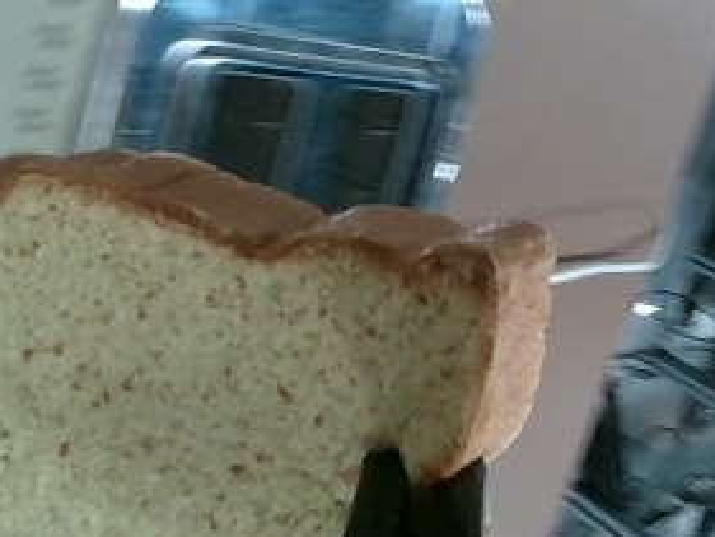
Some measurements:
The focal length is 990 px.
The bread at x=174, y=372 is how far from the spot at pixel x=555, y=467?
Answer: 80.9 cm.
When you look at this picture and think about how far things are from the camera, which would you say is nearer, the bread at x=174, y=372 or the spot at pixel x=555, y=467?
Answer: The bread at x=174, y=372.
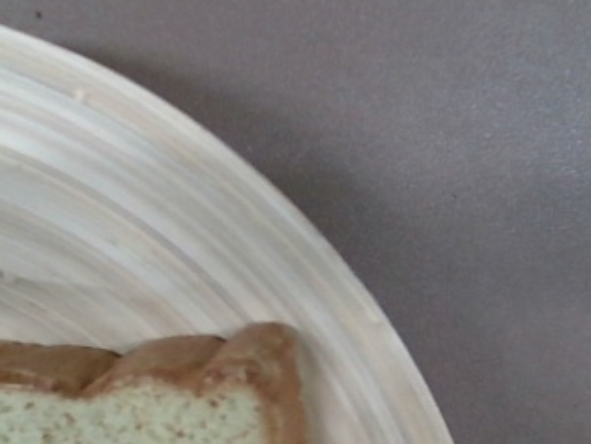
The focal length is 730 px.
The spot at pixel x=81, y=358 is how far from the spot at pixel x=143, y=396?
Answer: 2.5 cm.
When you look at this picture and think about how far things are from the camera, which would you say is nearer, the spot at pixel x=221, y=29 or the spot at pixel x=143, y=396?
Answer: The spot at pixel x=143, y=396.
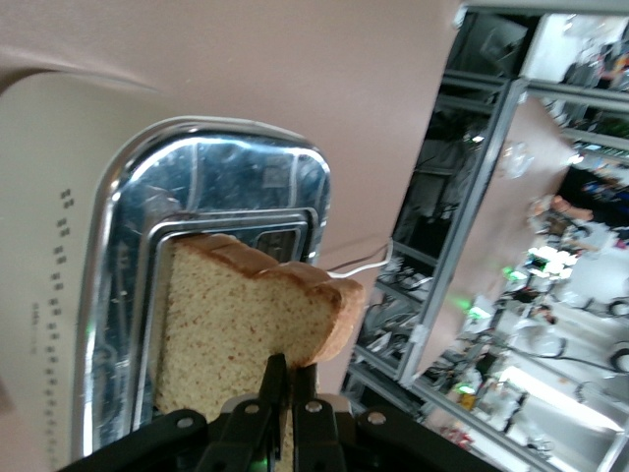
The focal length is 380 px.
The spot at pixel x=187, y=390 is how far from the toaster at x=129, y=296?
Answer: 5.6 cm.
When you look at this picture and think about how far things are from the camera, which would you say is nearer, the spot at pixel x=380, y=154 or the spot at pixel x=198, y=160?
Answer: The spot at pixel x=198, y=160.
